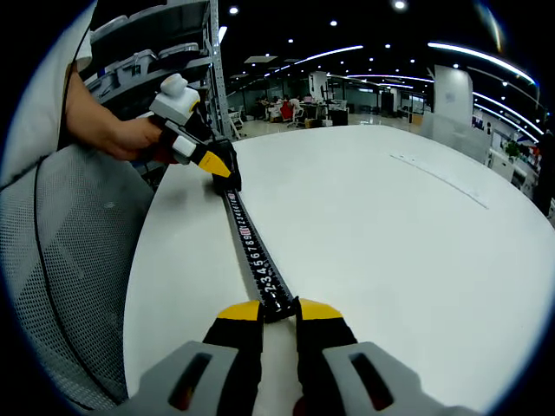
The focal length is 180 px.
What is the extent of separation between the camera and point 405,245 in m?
0.167

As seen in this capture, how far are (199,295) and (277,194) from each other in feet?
0.610

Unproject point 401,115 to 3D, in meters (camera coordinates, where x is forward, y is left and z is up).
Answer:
(4.720, -4.248, 3.472)

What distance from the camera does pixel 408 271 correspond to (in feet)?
0.459

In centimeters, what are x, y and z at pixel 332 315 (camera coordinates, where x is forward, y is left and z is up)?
(8.1, -2.7, -5.2)

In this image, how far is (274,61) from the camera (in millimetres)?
4377

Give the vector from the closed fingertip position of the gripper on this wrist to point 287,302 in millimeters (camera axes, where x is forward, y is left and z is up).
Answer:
(-8, -1, 0)

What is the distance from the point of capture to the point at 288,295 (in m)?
0.124

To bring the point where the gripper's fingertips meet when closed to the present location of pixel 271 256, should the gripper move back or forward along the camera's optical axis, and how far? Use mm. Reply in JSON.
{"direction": "forward", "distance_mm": 55}

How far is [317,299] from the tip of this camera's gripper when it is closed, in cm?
2.9

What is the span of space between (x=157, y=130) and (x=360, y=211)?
318 millimetres

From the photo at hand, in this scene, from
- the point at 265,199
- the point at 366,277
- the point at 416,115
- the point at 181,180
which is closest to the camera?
the point at 366,277

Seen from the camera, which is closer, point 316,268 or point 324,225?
point 316,268

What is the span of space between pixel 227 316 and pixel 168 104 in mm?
278

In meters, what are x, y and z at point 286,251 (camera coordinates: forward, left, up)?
(0.183, -0.006, -0.038)

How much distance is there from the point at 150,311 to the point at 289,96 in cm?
654.1

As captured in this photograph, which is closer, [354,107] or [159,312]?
[159,312]

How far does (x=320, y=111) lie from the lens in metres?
4.290

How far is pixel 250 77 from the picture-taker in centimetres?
499.1

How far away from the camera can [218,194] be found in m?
0.302

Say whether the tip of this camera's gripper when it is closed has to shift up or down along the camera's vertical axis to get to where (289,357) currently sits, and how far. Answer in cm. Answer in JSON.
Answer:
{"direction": "down", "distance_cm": 3.7}

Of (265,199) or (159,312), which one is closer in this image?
(159,312)

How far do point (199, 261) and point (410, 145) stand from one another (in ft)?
2.421

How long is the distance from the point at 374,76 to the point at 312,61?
7.548ft

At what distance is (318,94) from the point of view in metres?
4.967

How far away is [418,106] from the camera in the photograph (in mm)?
3885

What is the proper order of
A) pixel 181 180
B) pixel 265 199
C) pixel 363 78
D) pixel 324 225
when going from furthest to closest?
1. pixel 363 78
2. pixel 181 180
3. pixel 265 199
4. pixel 324 225
